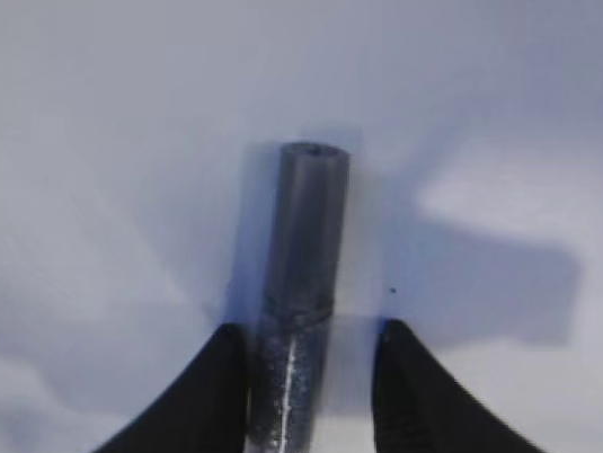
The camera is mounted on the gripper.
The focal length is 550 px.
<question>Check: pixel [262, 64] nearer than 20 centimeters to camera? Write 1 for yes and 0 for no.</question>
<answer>1</answer>
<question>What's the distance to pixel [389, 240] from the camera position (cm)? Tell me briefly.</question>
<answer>Pixel [389, 240] sits 11.4 centimeters from the camera.</answer>
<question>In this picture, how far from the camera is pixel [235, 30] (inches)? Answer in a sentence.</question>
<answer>Seen from the camera, pixel [235, 30] lies at a depth of 4.0 inches.</answer>
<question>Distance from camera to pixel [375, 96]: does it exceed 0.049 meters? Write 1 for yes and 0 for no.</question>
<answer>1</answer>
